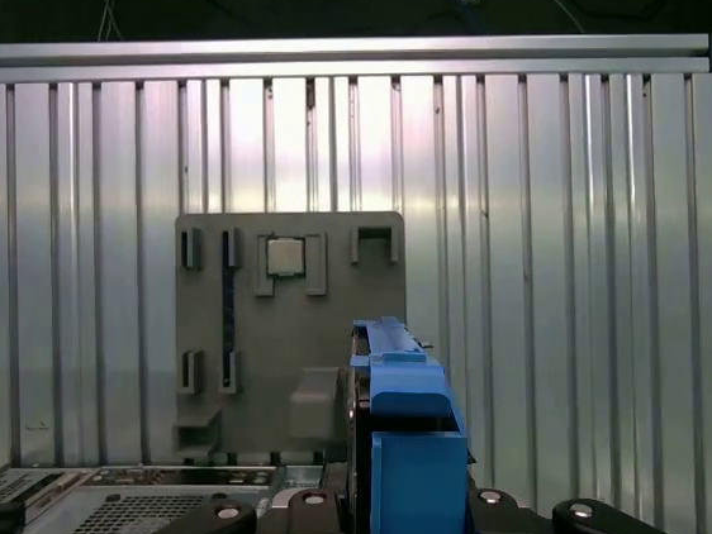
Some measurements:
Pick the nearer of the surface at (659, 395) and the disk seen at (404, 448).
disk seen at (404, 448)
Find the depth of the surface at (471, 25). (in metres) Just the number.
1.321
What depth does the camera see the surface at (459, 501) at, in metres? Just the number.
0.110
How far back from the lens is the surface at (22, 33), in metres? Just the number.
1.339
